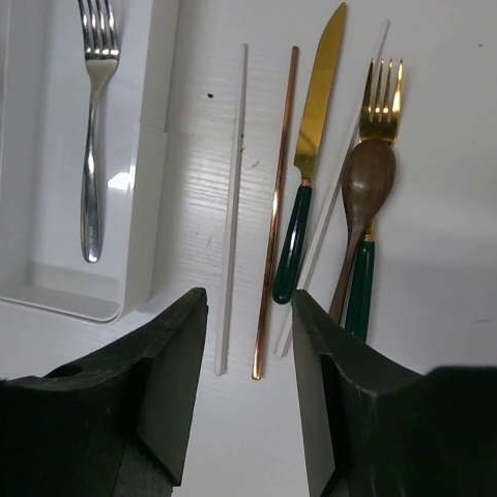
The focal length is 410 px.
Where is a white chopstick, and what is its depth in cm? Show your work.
Position in the image: (233, 208)
Edge pixels: (219, 375), (246, 46)
Size in the image = sqrt((246 - 219)^2 + (375 - 46)^2) = 330 px
Physical size ≈ 23.1 cm
Distance = focal length * physical size / size in the image = 410 * 23.1 / 330 = 28.7 cm
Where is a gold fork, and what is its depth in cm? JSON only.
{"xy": [379, 93], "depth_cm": 25.4}
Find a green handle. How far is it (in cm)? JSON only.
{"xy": [293, 246], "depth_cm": 27.2}
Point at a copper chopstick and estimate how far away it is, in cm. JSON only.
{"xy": [275, 208], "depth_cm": 27.7}
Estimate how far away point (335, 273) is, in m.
0.276
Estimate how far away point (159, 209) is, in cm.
29.5
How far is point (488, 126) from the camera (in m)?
0.248
